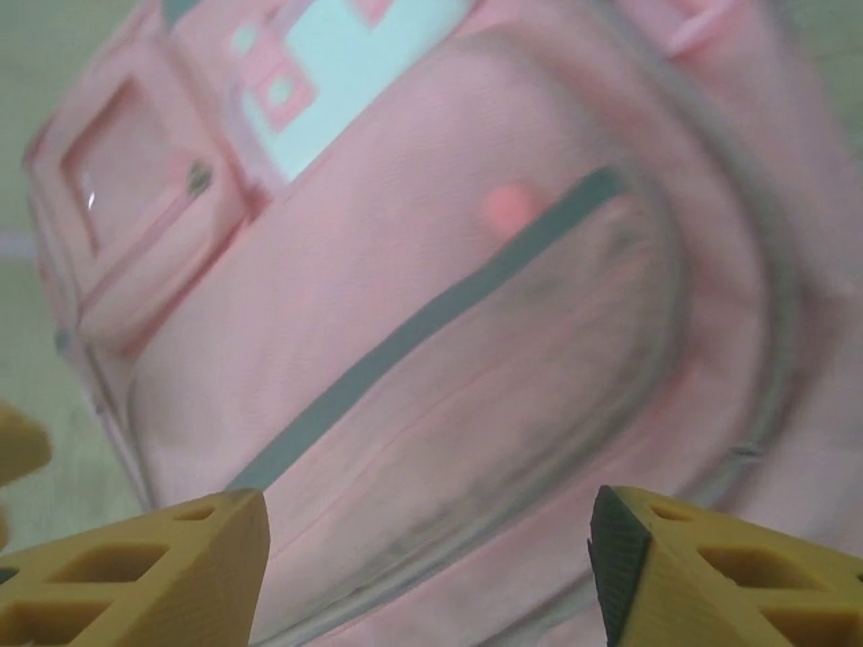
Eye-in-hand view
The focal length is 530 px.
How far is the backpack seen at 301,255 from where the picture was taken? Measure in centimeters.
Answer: Depth: 21.5cm.
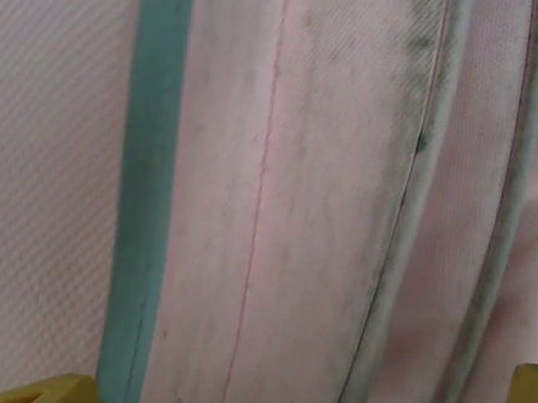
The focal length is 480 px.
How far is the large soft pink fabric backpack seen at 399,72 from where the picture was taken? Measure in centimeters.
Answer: Depth: 10.4cm.
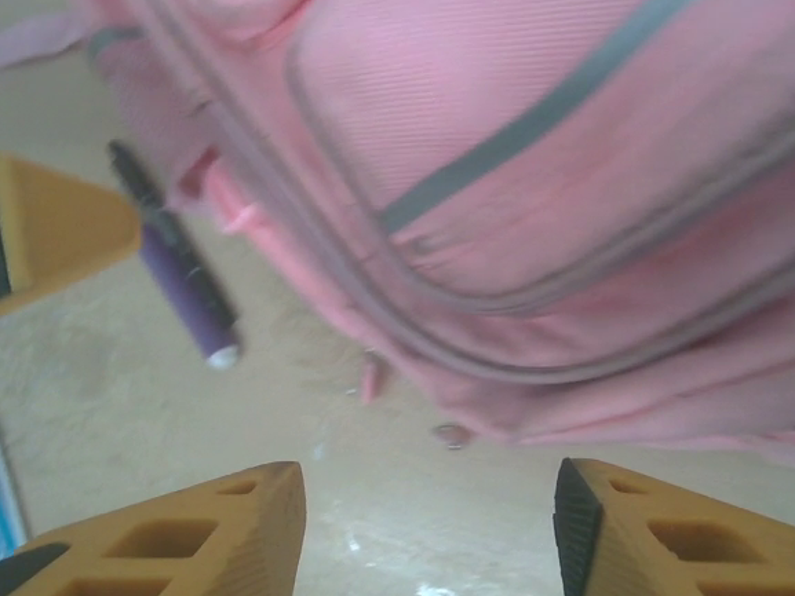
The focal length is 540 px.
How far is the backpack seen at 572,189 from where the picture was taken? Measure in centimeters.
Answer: Depth: 15.6cm.
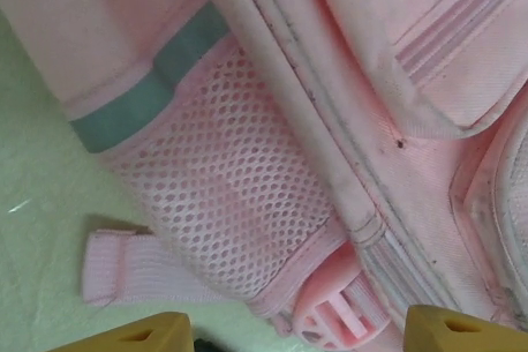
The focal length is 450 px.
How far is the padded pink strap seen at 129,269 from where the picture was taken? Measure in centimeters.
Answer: Depth: 16.0cm.
